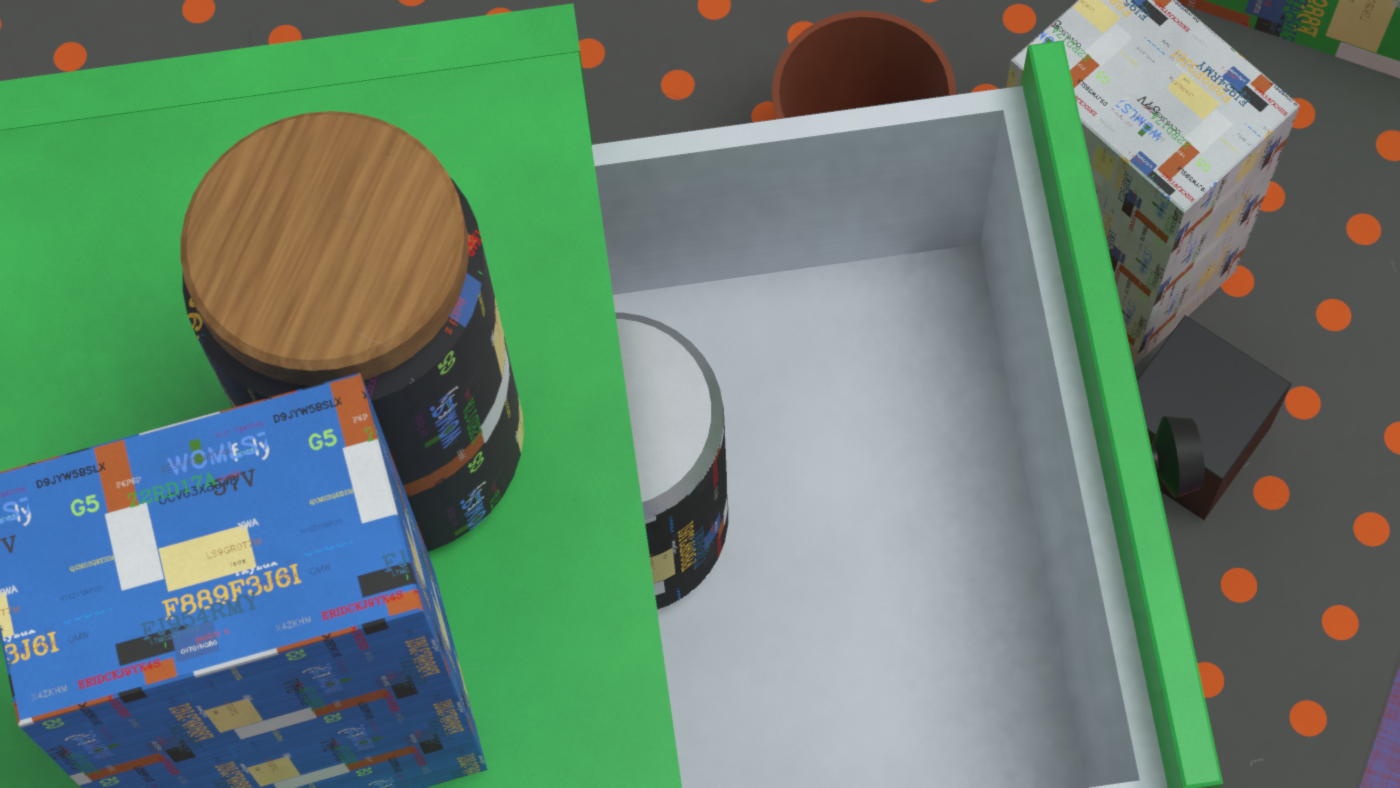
Q1. The jar located at (362, 292) and the box located at (232, 607): distance? Round it.
A1. 0.09 meters

Q2. depth from camera for the box located at (232, 607)
Round it.
A2. 0.65 meters

Q3. Taking depth into account, what's the distance between the cube located at (1215, 402) and the spot at pixel (1309, 86)? Round it.
A3. 0.19 meters

Q4. Is it the cube located at (1215, 402) or the jar located at (362, 292) that's farther from the camera?
A4. The cube

